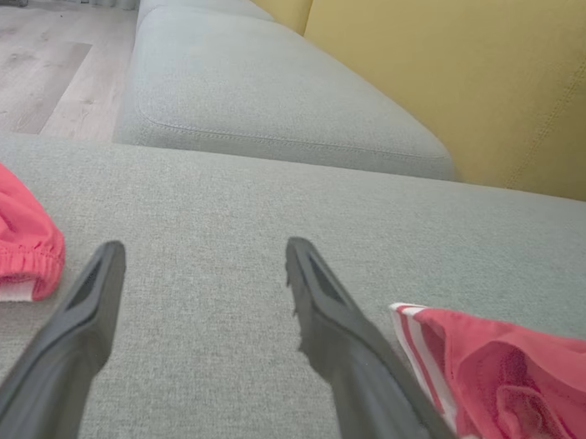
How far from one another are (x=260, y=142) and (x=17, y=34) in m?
2.085

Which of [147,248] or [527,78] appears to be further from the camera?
[527,78]

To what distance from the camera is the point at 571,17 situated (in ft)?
2.147

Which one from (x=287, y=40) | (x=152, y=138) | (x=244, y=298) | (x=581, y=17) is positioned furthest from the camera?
(x=287, y=40)

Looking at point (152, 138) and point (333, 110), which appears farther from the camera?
point (333, 110)

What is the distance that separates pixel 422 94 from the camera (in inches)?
35.73

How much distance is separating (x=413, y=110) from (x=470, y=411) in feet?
2.720

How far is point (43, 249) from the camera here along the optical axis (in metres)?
0.195

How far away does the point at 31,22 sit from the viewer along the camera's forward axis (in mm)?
2153

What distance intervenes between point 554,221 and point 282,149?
33.3 centimetres

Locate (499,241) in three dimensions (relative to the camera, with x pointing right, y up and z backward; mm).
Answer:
(176, -19, -396)

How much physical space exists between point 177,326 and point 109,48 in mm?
2264

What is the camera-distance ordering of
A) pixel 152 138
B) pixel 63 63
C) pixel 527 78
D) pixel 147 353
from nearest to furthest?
pixel 147 353, pixel 152 138, pixel 527 78, pixel 63 63

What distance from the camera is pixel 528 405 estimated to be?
0.590ft

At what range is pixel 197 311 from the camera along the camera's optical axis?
229mm

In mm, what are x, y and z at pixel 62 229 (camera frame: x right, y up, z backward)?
(-155, -7, -253)

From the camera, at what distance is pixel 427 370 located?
23.5 centimetres

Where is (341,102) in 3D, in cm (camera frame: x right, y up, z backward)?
(8.1, 20.2, -73.6)

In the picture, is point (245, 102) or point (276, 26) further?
point (276, 26)

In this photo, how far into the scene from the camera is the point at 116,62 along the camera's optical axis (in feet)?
6.112

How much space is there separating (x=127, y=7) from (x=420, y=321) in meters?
3.738

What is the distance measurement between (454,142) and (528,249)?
462mm

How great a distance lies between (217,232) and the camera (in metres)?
0.296
